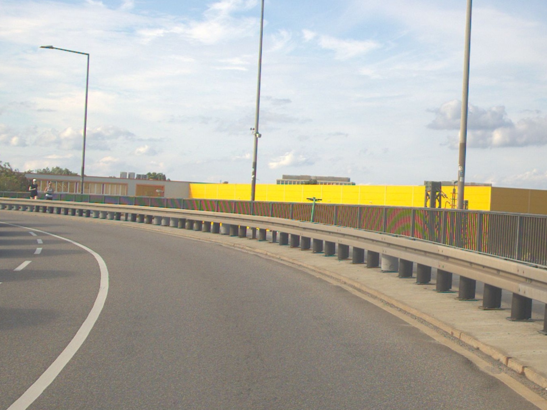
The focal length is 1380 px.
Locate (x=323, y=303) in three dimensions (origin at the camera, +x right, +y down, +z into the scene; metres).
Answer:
(0.66, 1.28, 18.07)

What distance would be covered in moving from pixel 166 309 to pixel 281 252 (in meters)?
13.3

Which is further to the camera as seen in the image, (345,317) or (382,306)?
(382,306)

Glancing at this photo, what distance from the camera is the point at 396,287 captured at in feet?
64.6

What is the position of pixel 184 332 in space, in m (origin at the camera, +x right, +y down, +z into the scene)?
(-0.92, 1.32, 14.45)

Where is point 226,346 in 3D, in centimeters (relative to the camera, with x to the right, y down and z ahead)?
(-45, 134, 1319)

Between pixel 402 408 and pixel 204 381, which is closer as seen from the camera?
pixel 402 408

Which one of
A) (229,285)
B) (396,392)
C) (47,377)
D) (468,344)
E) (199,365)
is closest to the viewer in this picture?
(396,392)

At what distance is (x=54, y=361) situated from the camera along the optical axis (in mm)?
11721

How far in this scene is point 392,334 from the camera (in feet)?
47.1

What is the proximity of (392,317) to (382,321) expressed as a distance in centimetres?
61

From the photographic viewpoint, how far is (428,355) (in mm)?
12514

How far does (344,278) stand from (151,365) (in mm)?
10951

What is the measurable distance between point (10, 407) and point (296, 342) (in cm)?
456

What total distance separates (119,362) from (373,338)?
316 centimetres

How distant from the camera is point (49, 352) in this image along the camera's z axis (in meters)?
12.6

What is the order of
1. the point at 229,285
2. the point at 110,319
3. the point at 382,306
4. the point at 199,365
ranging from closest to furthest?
the point at 199,365, the point at 110,319, the point at 382,306, the point at 229,285

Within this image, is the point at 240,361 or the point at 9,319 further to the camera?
the point at 9,319

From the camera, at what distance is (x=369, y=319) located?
15877 millimetres

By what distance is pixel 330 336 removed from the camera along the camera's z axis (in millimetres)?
14112

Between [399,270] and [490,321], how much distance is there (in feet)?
25.9

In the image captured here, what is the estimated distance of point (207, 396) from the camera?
10.0 metres

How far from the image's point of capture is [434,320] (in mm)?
15676
